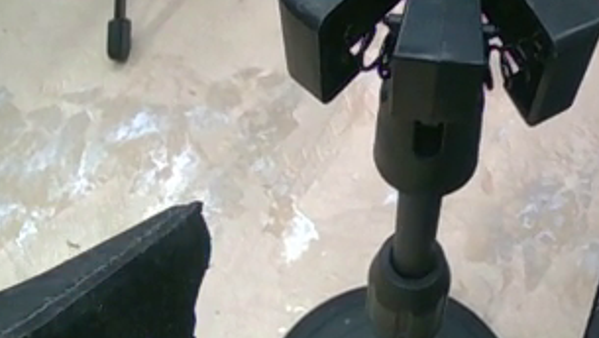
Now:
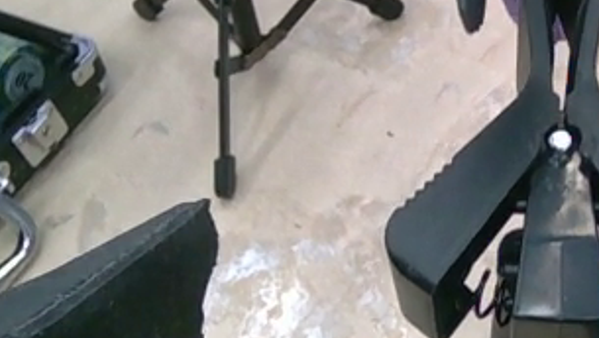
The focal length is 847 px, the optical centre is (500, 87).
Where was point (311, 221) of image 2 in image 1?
[206, 88]
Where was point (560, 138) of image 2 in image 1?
out of view
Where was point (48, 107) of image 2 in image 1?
out of view
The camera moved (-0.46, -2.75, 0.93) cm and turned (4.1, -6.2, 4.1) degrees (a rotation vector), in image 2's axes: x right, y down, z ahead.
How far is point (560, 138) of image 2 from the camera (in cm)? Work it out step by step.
Same point in image 1: out of view, so can't triangulate
Depth ≈ 13.3 cm
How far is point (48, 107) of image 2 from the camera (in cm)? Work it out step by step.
Same point in image 1: out of view, so can't triangulate
Depth ≈ 43.9 cm
